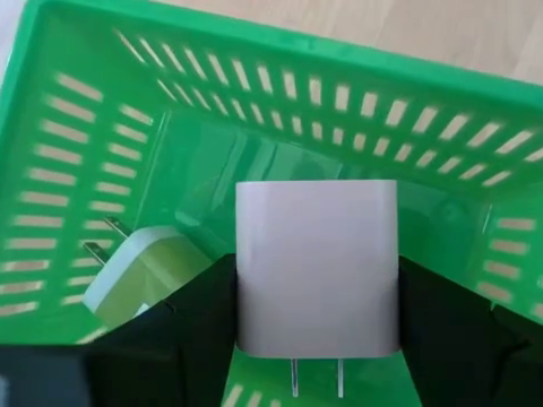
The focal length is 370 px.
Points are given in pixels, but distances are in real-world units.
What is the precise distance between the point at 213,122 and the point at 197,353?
0.309ft

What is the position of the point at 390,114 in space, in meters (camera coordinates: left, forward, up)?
(-0.029, 0.091, 0.022)

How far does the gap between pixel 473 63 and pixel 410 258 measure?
7.1cm

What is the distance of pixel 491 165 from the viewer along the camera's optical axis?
99mm

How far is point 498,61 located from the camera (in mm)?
127

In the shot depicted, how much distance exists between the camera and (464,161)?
0.333ft

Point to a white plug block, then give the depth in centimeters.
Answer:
(317, 266), 8.7 centimeters

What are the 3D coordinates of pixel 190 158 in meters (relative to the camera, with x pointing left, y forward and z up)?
(0.031, 0.140, 0.017)

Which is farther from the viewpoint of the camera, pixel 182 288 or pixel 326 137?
pixel 326 137

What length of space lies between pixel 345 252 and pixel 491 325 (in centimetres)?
3.3

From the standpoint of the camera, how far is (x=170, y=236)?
112mm

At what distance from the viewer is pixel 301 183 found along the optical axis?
0.088m

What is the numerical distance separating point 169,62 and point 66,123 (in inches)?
1.38

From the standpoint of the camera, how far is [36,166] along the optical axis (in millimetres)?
100

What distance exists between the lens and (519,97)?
0.230 ft

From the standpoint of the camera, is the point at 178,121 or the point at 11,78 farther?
the point at 178,121

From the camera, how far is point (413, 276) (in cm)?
8.6

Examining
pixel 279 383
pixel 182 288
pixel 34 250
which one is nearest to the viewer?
pixel 182 288
